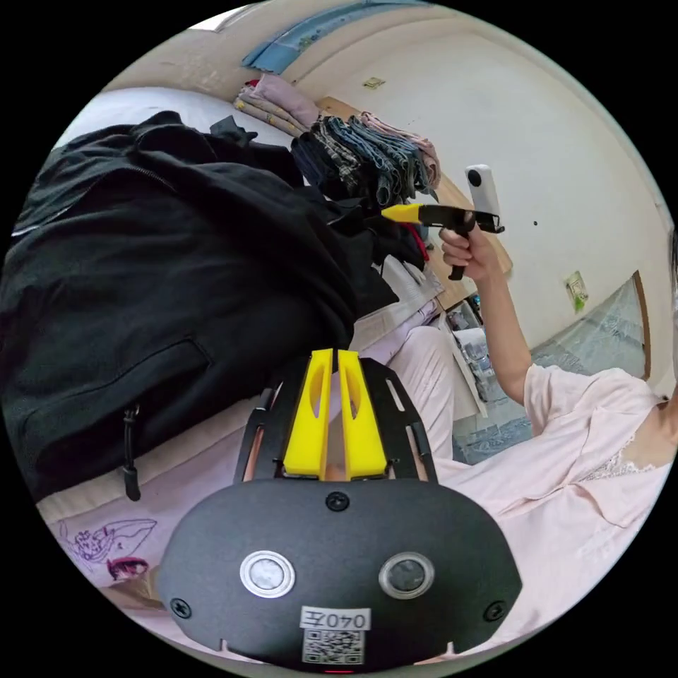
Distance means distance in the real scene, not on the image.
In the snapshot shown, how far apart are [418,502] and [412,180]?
1.012m

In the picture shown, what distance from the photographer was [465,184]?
95.5 cm

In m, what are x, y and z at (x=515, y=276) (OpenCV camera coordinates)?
(1.199, -0.477, 1.020)

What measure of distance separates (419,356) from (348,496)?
51.9cm

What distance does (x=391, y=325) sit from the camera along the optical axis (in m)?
0.544

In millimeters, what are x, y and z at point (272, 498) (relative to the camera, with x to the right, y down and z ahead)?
(-20, 43, 44)

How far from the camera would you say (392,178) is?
0.637 m

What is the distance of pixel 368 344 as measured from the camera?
427 millimetres

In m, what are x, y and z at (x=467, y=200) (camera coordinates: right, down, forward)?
(0.846, -0.992, 0.984)

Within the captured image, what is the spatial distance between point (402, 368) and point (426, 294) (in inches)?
27.90

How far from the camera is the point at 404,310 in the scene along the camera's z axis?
0.670m

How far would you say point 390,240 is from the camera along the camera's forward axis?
1.916 feet

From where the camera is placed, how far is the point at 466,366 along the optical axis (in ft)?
3.546

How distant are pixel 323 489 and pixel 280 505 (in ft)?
0.044

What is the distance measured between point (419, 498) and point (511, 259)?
1.615 m

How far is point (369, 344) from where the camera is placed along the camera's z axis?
1.407 feet

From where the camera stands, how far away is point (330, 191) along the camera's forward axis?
680 mm
